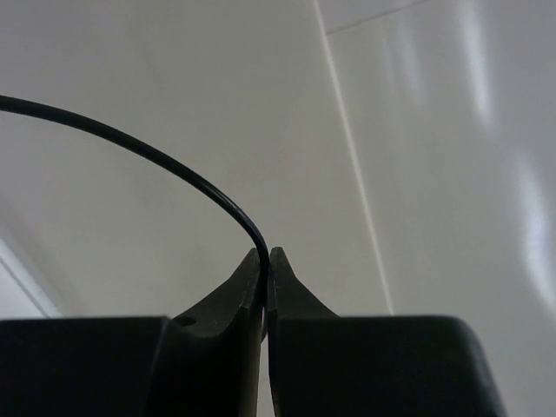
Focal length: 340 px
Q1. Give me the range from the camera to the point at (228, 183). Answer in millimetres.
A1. roughly 489 millimetres

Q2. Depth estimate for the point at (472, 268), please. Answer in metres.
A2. roughly 0.530 metres

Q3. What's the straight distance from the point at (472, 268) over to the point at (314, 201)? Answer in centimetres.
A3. roughly 27.1 centimetres

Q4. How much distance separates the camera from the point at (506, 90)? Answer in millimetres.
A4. roughly 417 millimetres

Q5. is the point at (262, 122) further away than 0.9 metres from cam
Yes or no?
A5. no

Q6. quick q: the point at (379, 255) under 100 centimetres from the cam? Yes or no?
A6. yes

